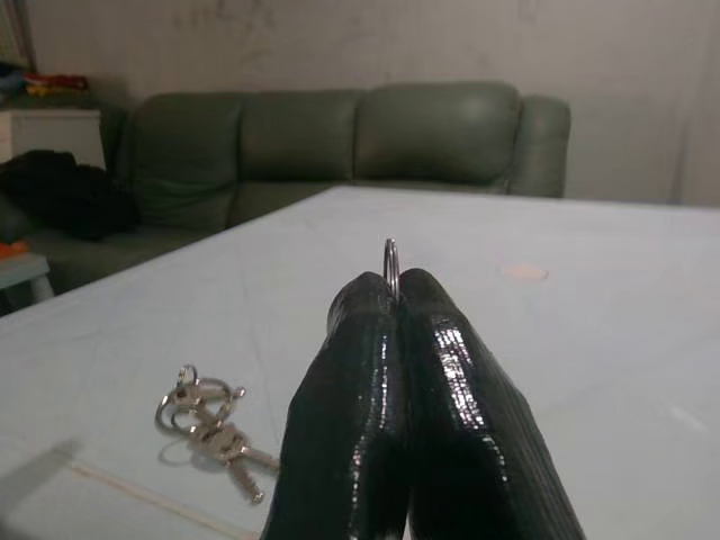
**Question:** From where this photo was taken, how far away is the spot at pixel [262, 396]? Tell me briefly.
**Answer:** 265 mm from the camera.

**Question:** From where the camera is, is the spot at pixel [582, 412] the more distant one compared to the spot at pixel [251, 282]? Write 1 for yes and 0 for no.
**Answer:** 0

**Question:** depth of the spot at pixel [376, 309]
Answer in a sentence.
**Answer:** The spot at pixel [376, 309] sits about 76 mm away.

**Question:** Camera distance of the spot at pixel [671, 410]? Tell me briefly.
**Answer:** Approximately 253 mm.

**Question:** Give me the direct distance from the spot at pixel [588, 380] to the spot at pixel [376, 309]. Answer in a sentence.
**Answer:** That's roughly 255 mm.

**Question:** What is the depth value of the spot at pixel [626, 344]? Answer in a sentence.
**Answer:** It's about 320 mm away.

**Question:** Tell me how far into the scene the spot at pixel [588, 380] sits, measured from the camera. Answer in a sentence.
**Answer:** The depth is 279 mm.

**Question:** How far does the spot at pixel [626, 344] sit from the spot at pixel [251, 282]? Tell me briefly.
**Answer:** Close to 317 mm.

